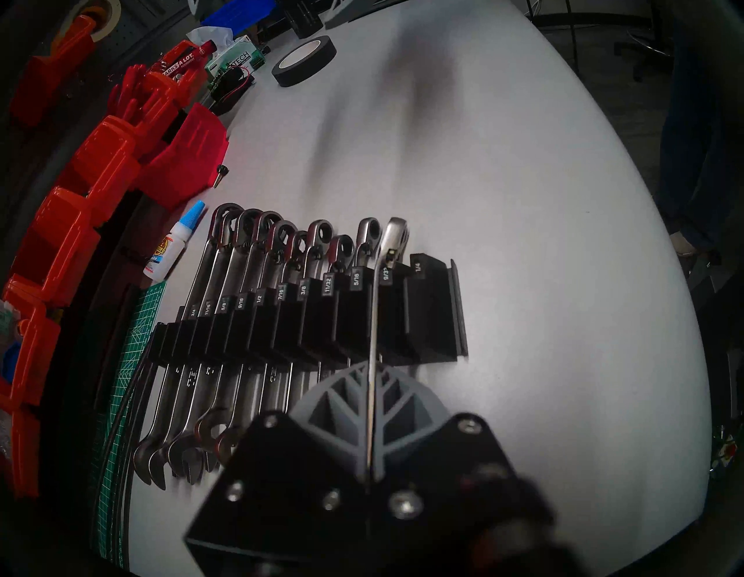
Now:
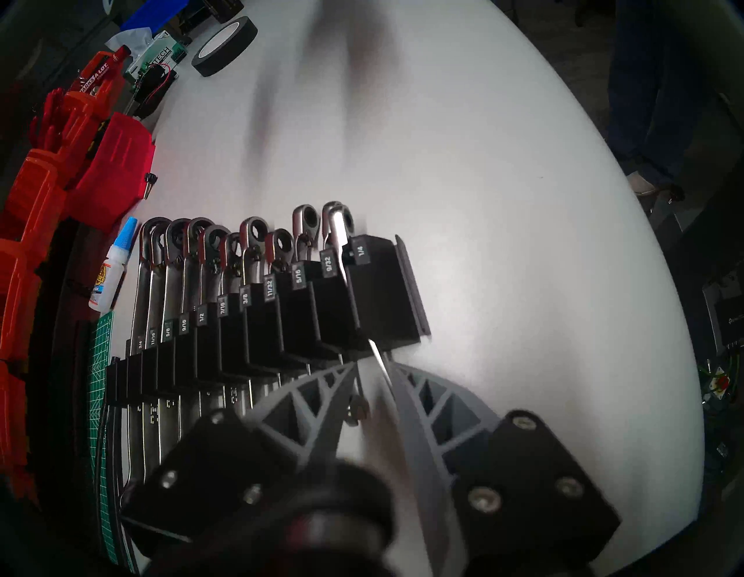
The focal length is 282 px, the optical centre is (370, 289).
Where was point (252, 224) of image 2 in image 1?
[321, 226]
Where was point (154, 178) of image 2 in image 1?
[225, 170]
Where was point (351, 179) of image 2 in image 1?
[409, 199]
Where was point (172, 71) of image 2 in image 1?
[250, 76]
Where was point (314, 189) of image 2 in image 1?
[375, 203]
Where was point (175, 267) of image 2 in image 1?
[241, 251]
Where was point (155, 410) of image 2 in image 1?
[194, 374]
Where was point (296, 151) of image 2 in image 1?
[362, 169]
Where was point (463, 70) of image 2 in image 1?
[522, 116]
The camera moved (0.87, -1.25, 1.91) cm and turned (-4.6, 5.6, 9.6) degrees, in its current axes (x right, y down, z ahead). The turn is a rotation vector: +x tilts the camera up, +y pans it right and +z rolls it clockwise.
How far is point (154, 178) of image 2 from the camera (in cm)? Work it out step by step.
In image 1: (225, 170)
Lens distortion: too large to triangulate
Depth by eye ≈ 30.5 cm
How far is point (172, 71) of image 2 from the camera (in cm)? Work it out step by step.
In image 1: (250, 76)
Lens distortion: too large to triangulate
Depth by eye ≈ 42.0 cm
